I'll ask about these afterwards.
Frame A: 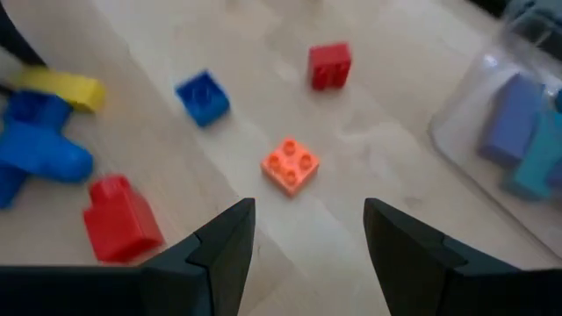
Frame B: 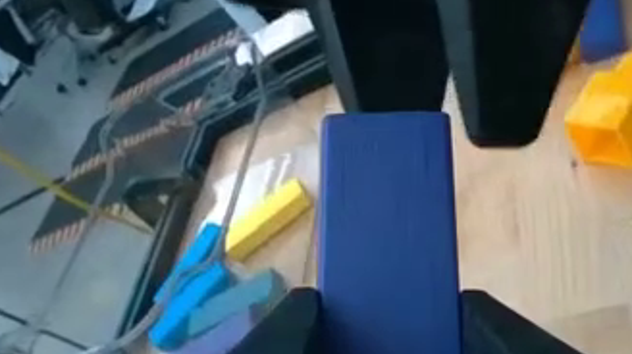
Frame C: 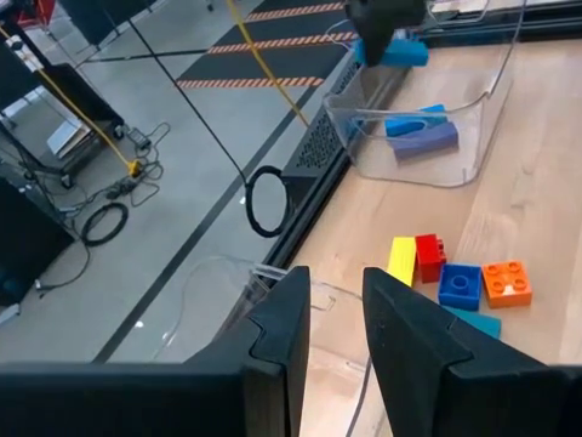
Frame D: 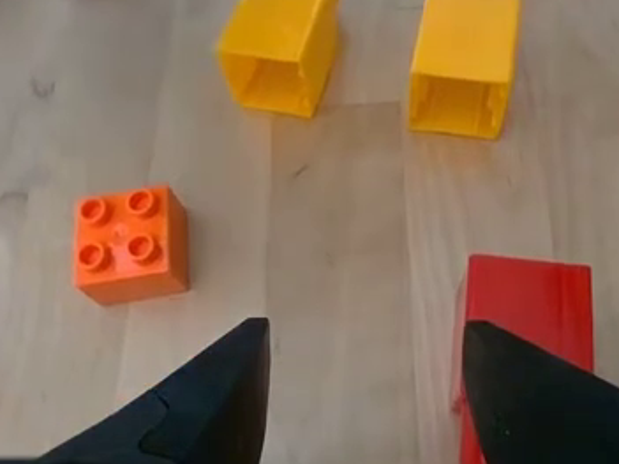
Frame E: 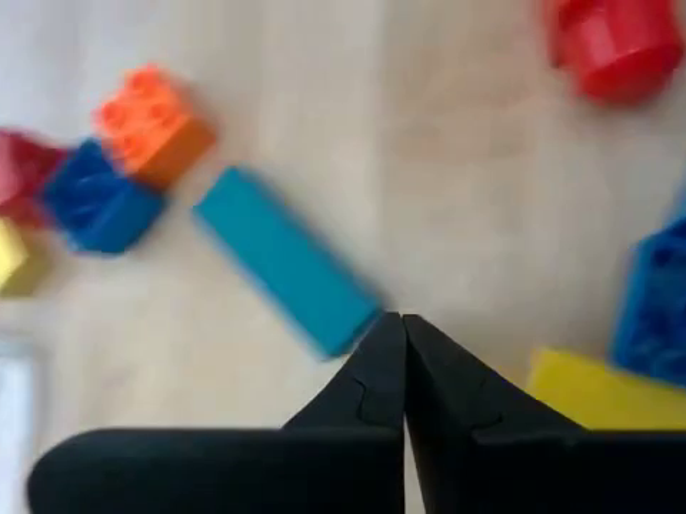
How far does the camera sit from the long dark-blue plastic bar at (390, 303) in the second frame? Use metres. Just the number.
0.098

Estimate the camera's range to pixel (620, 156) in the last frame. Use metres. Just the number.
0.129

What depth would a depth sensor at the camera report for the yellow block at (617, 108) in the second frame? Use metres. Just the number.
0.303

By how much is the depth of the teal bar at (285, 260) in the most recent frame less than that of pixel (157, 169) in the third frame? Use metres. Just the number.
2.252

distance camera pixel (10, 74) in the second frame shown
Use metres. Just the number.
4.868

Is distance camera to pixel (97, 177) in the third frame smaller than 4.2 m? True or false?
true

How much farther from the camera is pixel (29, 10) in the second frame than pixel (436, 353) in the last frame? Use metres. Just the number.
4.242

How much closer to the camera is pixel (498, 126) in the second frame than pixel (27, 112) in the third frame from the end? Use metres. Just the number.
3.496

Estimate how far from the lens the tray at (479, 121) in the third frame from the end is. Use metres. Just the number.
0.366

